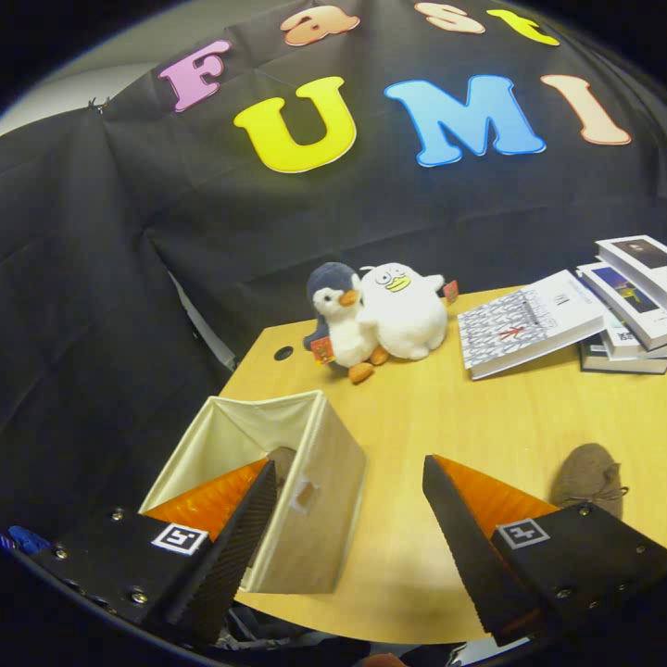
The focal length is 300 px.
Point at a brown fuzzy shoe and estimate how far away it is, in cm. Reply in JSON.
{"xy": [588, 475], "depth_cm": 21.5}
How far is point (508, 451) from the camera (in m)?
0.349
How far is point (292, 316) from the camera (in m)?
0.991
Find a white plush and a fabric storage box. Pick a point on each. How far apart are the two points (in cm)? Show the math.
White plush: at (403, 311), depth ≈ 51.8 cm
Fabric storage box: at (239, 429), depth ≈ 44.0 cm
Offset across the image ≈ 34.4 cm
Depth offset = 51.8 - 44.0 = 7.8 cm
Total distance = √(offset across the image² + depth offset²) = √(34.4² + 7.8²) = 35.3 cm
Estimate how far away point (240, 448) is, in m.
0.435
